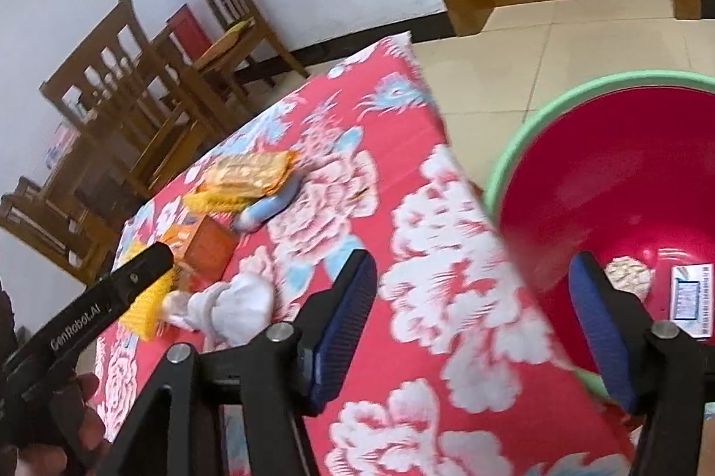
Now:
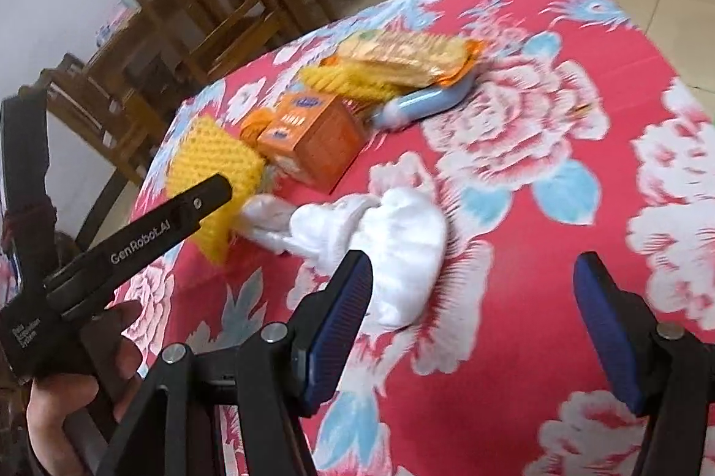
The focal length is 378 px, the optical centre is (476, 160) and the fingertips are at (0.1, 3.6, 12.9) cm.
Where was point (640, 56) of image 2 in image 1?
[414, 133]
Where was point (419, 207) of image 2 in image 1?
[253, 285]
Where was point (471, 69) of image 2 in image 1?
[290, 176]
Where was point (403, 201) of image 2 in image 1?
[243, 282]
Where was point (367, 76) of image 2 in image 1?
[224, 196]
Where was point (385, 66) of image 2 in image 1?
[234, 186]
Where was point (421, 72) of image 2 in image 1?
[255, 187]
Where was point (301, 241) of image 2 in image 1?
[192, 318]
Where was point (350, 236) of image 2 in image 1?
[210, 310]
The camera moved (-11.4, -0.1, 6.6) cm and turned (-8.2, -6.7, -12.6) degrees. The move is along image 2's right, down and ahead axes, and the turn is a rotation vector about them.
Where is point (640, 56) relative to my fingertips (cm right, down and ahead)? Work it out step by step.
Same point in image 1: (414, 133)
Lens distortion: too large to triangulate
Depth by eye ≈ 23.0 cm
Right of the camera ≈ 11.1 cm
Down from the camera ≈ -7.0 cm
From the fingertips = (right, down, depth) - fingertips = (11.1, -7.0, 23.0) - (0.1, 3.6, 12.9) = (11.0, -10.6, 10.1) cm
Between the fingers? no
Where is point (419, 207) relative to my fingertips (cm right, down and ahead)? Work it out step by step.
Same point in image 1: (253, 285)
Lens distortion: too large to triangulate
Depth by eye ≈ 17.7 cm
Right of the camera = (x - centre x) × depth / focal length = (419 - 476) × 17.7 / 378 = -2.7 cm
Down from the camera = (y - centre y) × depth / focal length = (207 - 160) × 17.7 / 378 = 2.2 cm
From the fingertips = (right, down, depth) - fingertips = (-2.7, 2.2, 17.7) - (0.1, 3.6, 12.9) = (-2.8, -1.4, 4.8) cm
Between the fingers? no
